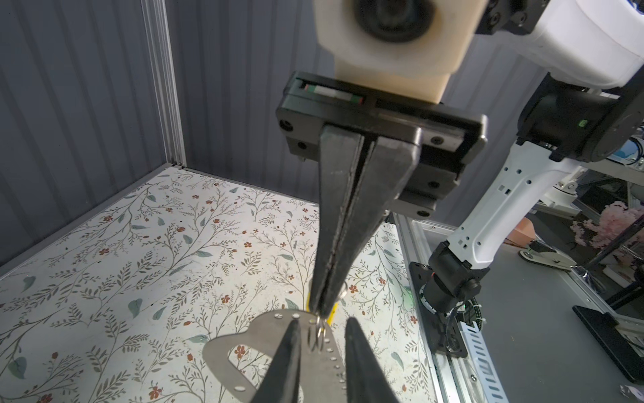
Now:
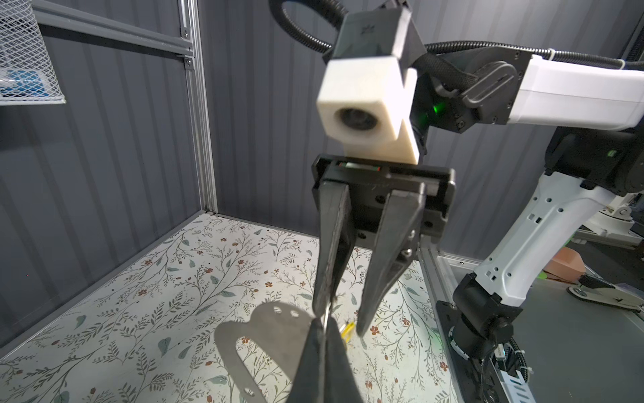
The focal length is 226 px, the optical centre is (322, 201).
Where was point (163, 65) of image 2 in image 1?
out of view
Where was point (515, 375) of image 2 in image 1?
[471, 324]
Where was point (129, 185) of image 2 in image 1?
[74, 128]
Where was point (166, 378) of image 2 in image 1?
[141, 339]
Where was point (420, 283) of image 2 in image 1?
[395, 245]
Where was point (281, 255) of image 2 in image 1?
[260, 215]
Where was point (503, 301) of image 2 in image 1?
[473, 267]
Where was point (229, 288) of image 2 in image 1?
[205, 248]
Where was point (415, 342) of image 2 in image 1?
[389, 298]
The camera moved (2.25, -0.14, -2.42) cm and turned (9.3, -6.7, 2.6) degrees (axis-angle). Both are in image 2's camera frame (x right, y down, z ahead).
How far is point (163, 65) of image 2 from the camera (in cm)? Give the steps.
Match in image 1: out of view, so can't triangulate
Estimated depth: about 56.6 cm
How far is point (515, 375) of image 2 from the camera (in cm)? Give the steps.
Match in image 1: (471, 324)
Lens distortion: small, but non-square pixels can throw off triangulation
Estimated depth: about 41.3 cm
